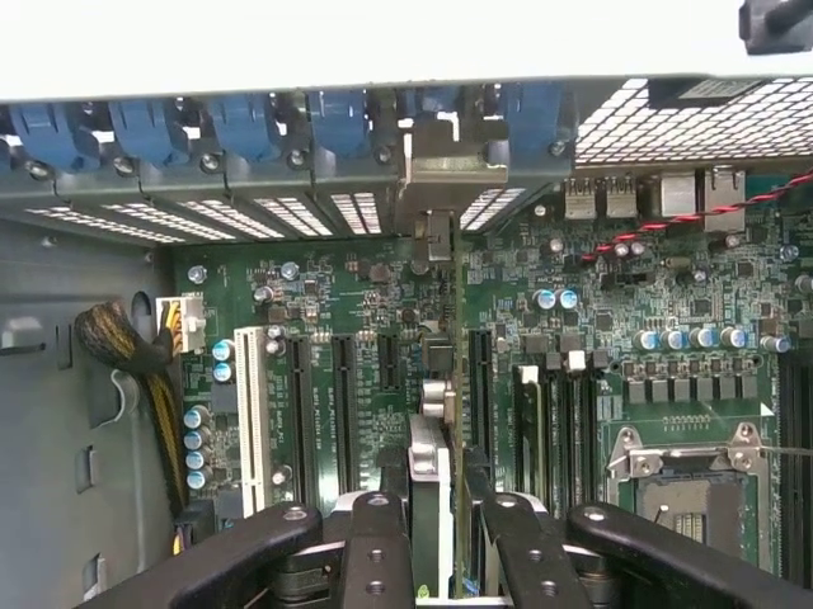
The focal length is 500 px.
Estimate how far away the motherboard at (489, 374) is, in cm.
23.0
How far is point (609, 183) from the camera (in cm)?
21.1
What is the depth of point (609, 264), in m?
0.23
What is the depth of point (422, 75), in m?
0.08
